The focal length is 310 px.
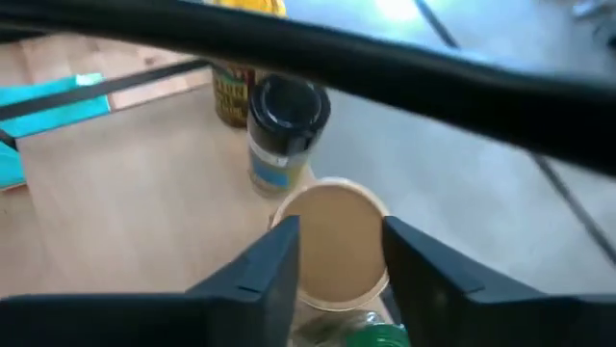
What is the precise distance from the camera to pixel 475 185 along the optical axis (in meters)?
1.31

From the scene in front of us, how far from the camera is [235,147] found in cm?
26.0

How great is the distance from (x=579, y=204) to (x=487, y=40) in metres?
0.91

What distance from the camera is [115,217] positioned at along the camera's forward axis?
22.2cm

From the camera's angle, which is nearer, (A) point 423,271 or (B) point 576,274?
(A) point 423,271

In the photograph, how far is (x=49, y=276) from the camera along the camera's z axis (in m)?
0.32

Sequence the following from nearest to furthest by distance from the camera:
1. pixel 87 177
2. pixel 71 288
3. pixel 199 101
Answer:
1. pixel 71 288
2. pixel 87 177
3. pixel 199 101

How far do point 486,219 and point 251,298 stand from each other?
1.42 metres

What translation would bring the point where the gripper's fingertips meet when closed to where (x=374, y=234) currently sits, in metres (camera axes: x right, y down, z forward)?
(0.018, 0.009, 0.034)

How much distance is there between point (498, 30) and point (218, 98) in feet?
6.20

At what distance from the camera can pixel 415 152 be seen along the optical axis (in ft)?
4.29

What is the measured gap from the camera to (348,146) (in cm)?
125.7

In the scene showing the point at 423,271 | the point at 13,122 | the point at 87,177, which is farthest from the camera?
the point at 13,122

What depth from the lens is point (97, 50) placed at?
0.43m

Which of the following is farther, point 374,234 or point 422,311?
point 374,234

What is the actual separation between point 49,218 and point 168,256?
8.6 centimetres

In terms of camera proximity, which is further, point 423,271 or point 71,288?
point 71,288

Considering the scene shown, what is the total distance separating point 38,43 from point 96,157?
1.043 feet

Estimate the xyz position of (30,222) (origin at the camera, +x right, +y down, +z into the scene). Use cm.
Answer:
(-30.8, 5.1, 33.7)

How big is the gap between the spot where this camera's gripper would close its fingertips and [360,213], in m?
0.04

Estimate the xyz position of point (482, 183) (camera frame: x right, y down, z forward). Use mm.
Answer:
(727, 36, 1325)

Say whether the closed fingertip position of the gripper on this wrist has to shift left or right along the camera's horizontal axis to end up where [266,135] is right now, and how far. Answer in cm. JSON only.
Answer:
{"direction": "left", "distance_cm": 3.4}

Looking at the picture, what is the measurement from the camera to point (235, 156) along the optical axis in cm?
25.7

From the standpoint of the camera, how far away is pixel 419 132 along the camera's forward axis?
135.1 cm

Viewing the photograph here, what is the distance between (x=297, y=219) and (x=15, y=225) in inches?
15.46

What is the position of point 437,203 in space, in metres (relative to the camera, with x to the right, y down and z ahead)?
(0.499, 0.115, 1.242)

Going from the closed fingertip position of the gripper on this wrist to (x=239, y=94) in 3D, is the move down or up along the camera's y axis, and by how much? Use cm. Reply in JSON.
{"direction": "up", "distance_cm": 7.6}
